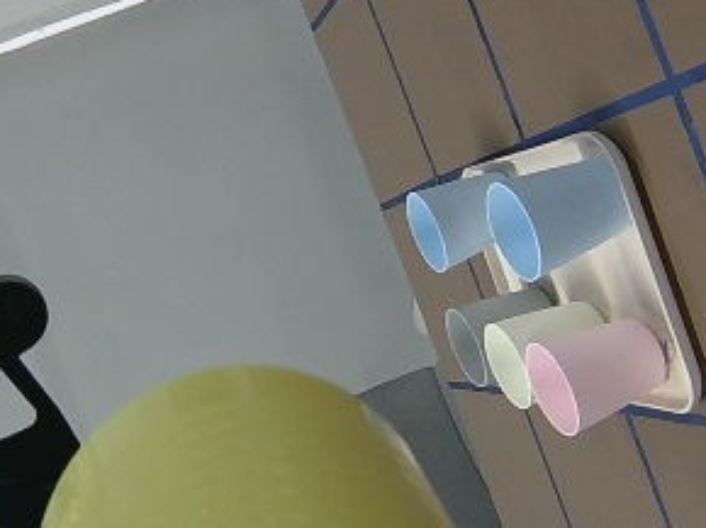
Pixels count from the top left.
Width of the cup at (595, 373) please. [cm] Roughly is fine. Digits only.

6

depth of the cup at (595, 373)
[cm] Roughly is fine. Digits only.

85

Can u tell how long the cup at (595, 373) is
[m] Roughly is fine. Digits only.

0.10

